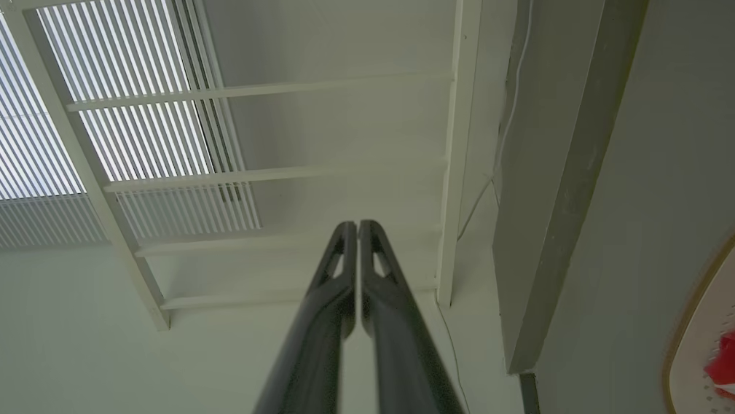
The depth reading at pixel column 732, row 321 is 0.369 m.
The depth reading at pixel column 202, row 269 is 1.090 m.
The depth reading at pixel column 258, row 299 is 1.054 m.
